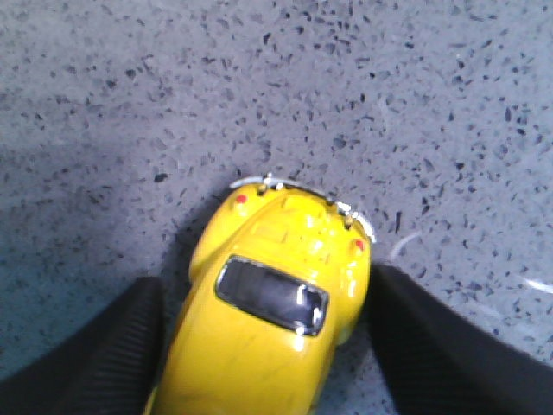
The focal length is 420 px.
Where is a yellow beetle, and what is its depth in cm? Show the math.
Pixel: (279, 274)
Edges: (190, 288), (348, 336)
Apparent span = √((348 - 190)² + (336 - 288)²) = 165 px
Real span ≈ 4.2 cm
Depth = focal length · real span / apparent span = 420 · 4.2 / 165 = 10.7 cm
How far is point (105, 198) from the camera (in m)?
0.13
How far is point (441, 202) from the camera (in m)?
0.12
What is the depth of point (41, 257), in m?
0.14
